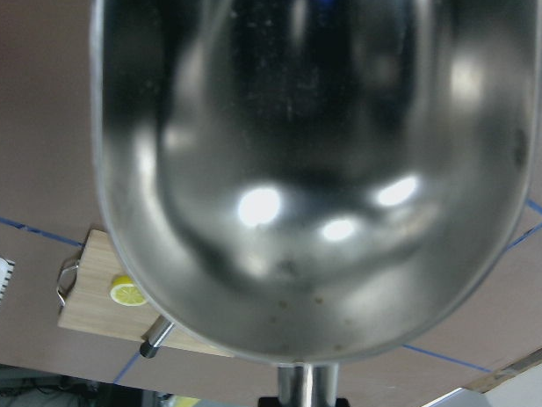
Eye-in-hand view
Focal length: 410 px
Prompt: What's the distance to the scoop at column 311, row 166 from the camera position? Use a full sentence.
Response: In camera coordinates, the scoop at column 311, row 166 has a depth of 114 millimetres.

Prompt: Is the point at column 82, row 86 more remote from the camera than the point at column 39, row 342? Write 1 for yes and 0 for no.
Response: 0

